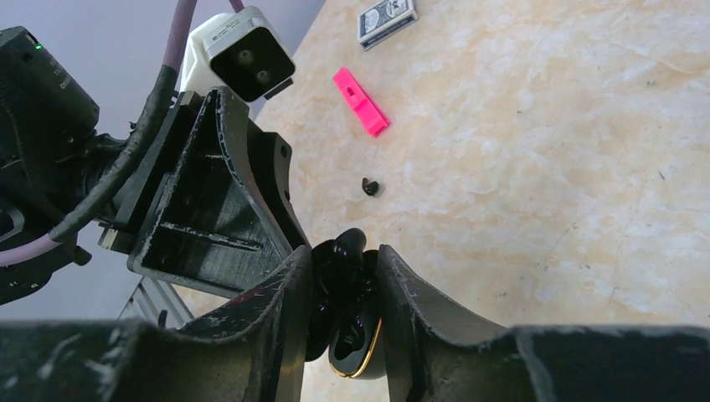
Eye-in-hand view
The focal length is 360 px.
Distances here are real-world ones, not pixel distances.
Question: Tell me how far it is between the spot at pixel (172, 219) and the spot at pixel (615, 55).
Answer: The real-world distance between the spot at pixel (172, 219) and the spot at pixel (615, 55) is approximately 37.7 cm.

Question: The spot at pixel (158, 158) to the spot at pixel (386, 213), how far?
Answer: The Euclidean distance from the spot at pixel (158, 158) to the spot at pixel (386, 213) measures 25.9 cm.

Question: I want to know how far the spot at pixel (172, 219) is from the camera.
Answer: Looking through the camera, the spot at pixel (172, 219) is about 16.9 cm away.

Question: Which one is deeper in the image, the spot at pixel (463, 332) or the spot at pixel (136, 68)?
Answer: Out of the spot at pixel (136, 68) and the spot at pixel (463, 332), the one further from the camera is the spot at pixel (136, 68).

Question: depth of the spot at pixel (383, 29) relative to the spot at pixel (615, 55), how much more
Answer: From the viewpoint, the spot at pixel (383, 29) is farther than the spot at pixel (615, 55) by approximately 19.4 cm.

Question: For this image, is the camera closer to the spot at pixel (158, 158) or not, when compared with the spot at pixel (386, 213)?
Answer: Yes

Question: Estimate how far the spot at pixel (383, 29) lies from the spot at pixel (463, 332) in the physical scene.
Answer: The vector from the spot at pixel (463, 332) to the spot at pixel (383, 29) has a length of 52.1 cm.

